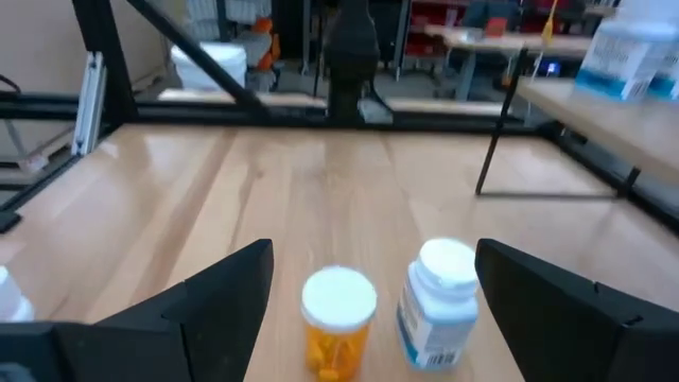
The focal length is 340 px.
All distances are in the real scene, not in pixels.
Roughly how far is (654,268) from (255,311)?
16.43 inches

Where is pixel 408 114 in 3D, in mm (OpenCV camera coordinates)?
(121, -138, 607)

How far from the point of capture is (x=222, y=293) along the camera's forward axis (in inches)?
2.79

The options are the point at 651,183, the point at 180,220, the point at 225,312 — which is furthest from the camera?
the point at 651,183

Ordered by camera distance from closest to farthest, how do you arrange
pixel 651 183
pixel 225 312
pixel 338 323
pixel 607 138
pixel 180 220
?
pixel 225 312
pixel 338 323
pixel 607 138
pixel 180 220
pixel 651 183

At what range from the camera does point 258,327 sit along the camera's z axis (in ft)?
0.304

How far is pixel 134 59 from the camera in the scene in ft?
8.947

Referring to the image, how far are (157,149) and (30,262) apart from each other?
0.227m

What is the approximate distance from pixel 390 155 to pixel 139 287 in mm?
360

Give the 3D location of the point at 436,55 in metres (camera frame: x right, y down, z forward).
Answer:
(0.984, -1.398, 3.506)

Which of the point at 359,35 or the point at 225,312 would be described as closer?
the point at 225,312

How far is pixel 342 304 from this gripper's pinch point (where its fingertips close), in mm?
99

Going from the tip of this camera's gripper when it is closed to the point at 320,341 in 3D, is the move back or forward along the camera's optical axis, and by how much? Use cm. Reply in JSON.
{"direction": "forward", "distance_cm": 8.6}

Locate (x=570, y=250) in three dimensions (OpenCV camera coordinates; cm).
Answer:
(23.8, 6.1, 35.2)

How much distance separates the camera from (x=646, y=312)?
60mm

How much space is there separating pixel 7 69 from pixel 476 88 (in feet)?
11.396

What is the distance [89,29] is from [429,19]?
3.438m

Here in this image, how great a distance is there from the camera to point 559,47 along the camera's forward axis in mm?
2076

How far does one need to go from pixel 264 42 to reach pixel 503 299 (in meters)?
2.929

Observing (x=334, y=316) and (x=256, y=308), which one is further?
(x=334, y=316)

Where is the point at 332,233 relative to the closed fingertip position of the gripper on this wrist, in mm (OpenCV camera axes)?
(-19, 24, 242)

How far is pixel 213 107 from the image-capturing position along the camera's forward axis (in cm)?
57.3

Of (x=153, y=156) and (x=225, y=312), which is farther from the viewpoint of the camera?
(x=153, y=156)

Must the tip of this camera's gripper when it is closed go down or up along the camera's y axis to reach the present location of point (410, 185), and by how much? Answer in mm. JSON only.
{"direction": "up", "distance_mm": 27}

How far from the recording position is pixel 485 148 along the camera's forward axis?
56.0 cm

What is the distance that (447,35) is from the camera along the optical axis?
7.393 feet

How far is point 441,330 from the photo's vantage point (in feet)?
0.683
